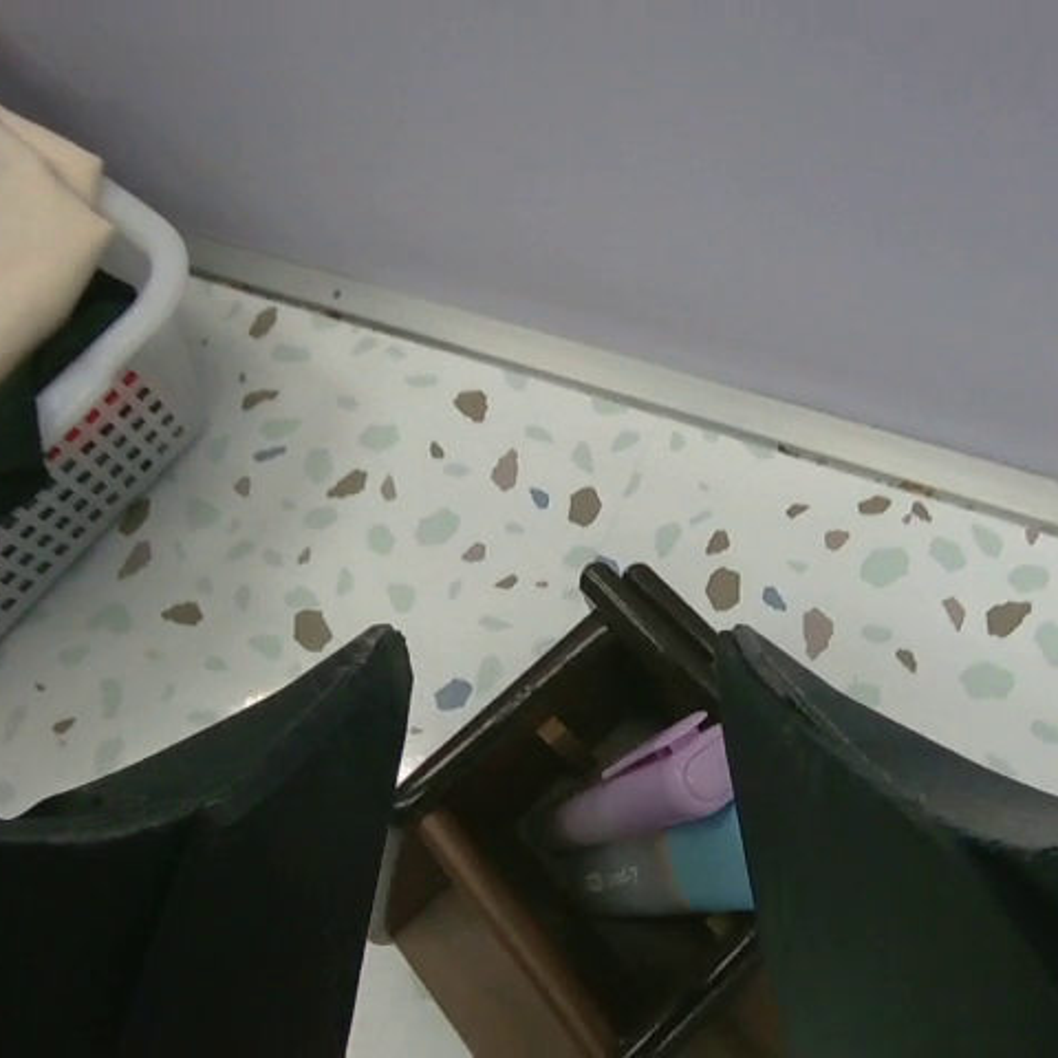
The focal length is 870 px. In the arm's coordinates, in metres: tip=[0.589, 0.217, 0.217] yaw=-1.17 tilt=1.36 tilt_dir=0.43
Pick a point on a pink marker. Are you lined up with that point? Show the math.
Pink marker: at (664, 783)
Spot straight below the gripper: (604, 765)
Gap right in the image ≈ 0.016 m
Gap up in the image ≈ -0.012 m
Image right, in the arm's axes = (cos(yaw), sin(yaw)) = (cos(-1.17), sin(-1.17)) = (0.390, -0.921)
Image up, in the arm's axes = (-sin(yaw), cos(yaw)) = (0.921, 0.390)
Move = gap right · image right + gap up · image up = 0.016 · (0.390, -0.921) + (-0.012) · (0.921, 0.390) = (-0.005, -0.019) m
Goal = tip + move = (0.589, 0.217) + (-0.005, -0.019) = (0.584, 0.198) m
Length of the move = √((-0.005)² + (-0.019)²) = 0.01965 m
Lined up (within 0.02 m)? 0.01965 < 0.02, so yes
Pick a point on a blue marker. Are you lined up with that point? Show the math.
Blue marker: at (691, 865)
Spot straight below the gripper: (604, 765)
Gap right in the image ≈ 0.021 m
Gap up in the image ≈ -0.027 m
Image right, in the arm's axes = (cos(yaw), sin(yaw)) = (cos(-1.17), sin(-1.17)) = (0.390, -0.921)
Image up, in the arm's axes = (-sin(yaw), cos(yaw)) = (0.921, 0.390)
Move = gap right · image right + gap up · image up = 0.021 · (0.390, -0.921) + (-0.027) · (0.921, 0.390) = (-0.017, -0.030) m
Goal = tip + move = (0.589, 0.217) + (-0.017, -0.030) = (0.572, 0.187) m
Length of the move = √((-0.017)² + (-0.030)²) = 0.034 m
Lined up (within 0.02 m)? 0.034 ≥ 0.02, so no
